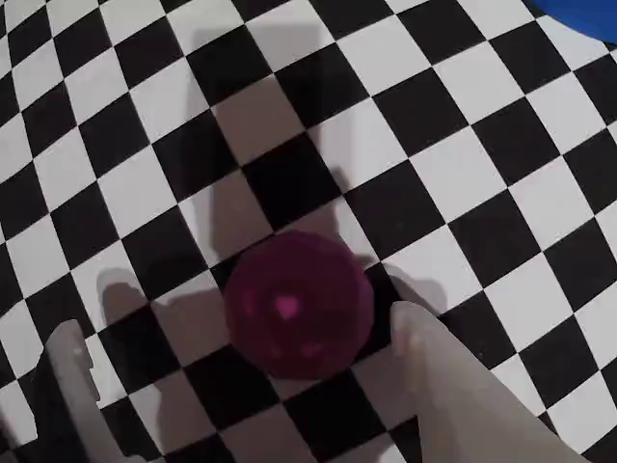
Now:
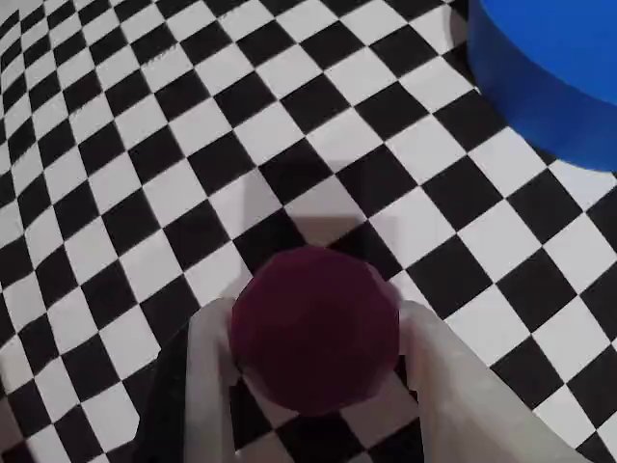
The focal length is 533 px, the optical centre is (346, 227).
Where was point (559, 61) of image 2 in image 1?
out of view
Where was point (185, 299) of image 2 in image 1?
[127, 118]
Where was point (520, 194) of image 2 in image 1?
[505, 39]
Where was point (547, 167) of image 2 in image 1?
[536, 19]
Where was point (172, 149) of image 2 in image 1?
out of view
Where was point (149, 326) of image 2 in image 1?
[86, 149]
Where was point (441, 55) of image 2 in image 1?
out of view
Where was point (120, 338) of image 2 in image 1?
[54, 164]
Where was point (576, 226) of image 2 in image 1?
[563, 83]
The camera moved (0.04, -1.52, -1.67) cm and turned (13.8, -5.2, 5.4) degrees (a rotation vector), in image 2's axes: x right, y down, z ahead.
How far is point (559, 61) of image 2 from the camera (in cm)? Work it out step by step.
In image 1: out of view, so can't triangulate
Estimated depth ≈ 13.7 cm
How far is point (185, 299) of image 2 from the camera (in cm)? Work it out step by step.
In image 1: (127, 118)
Lens distortion: too large to triangulate
Estimated depth ≈ 16.9 cm
